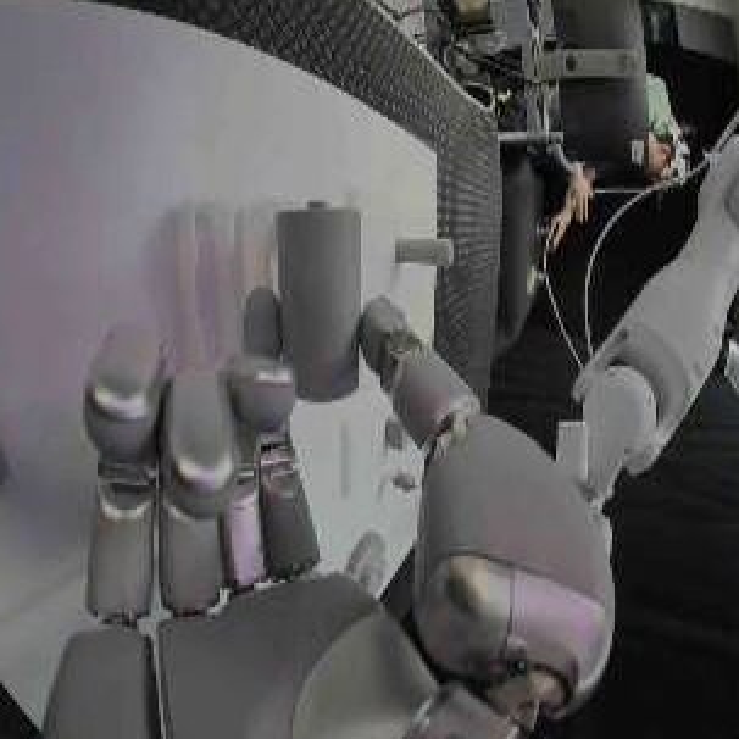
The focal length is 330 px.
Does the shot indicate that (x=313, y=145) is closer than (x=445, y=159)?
Yes

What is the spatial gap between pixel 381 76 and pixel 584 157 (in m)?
1.090

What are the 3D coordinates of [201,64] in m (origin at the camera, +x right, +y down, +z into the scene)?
(-0.067, -0.105, 0.103)

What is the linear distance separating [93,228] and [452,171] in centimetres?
36.5

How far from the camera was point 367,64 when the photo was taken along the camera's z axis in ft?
0.657

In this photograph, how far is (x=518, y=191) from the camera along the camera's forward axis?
1134mm

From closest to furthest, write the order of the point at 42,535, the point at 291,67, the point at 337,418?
the point at 42,535, the point at 291,67, the point at 337,418

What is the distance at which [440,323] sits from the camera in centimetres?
36.4

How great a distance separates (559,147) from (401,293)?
101.2 centimetres

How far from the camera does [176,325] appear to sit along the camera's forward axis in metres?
0.115

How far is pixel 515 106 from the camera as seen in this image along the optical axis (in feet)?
4.455

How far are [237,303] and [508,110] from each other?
1749mm

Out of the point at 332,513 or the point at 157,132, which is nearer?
the point at 157,132

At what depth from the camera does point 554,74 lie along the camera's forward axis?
834mm

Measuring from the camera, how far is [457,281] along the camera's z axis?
15.99 inches

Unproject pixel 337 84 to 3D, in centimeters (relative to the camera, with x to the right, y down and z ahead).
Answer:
(-1.6, -14.5, 17.8)

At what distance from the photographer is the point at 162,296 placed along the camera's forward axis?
0.108 m

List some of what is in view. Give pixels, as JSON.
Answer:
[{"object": "board", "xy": [40, 169]}, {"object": "upright grey cylinder", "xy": [323, 298]}]
